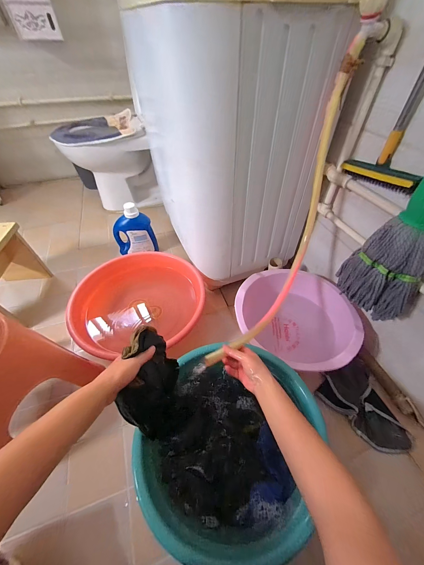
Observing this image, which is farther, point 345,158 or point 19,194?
point 19,194

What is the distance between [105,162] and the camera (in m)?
1.314

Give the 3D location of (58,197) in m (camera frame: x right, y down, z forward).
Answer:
(-1.062, -0.580, 1.635)

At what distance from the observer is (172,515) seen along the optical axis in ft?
1.377

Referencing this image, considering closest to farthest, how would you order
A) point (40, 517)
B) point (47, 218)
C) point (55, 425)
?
point (55, 425) → point (40, 517) → point (47, 218)

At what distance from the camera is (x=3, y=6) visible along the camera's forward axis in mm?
1239

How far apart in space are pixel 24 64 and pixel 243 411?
7.100 feet

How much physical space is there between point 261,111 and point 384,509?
3.354 feet

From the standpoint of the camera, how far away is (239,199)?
655mm

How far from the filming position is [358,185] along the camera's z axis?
0.641 m

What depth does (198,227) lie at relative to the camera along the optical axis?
2.683ft

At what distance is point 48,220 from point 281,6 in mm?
1522

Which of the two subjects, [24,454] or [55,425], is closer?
[24,454]

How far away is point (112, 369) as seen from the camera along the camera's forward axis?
0.354 m

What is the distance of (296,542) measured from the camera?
384 mm

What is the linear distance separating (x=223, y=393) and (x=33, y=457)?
1.329ft

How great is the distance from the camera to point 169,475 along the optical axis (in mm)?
461

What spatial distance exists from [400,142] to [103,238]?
4.348 feet

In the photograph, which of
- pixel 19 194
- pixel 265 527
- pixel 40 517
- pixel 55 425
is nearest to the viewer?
pixel 55 425

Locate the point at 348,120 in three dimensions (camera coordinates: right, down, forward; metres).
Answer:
(0.379, -0.441, 0.615)

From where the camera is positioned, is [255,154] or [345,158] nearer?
[255,154]

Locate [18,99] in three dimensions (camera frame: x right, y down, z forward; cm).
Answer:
(-117.8, -110.8, 148.0)

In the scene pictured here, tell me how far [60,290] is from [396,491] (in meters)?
1.397
